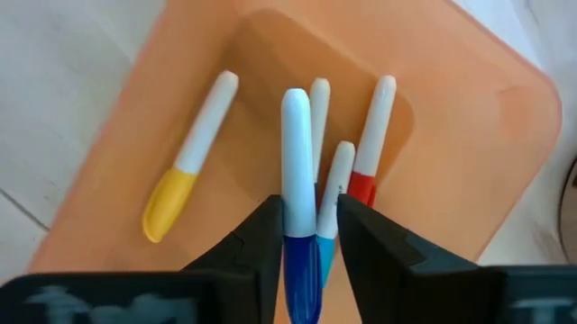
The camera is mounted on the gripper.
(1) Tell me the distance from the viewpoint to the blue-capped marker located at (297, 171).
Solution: 4 in.
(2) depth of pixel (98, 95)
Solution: 5 in.
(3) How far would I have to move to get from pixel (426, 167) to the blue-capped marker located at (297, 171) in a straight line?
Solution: 4 in.
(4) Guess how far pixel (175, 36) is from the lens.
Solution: 5 in.
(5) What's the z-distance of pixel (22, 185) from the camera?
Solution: 6 in.
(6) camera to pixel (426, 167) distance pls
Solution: 7 in.
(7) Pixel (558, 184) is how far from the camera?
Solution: 7 in.
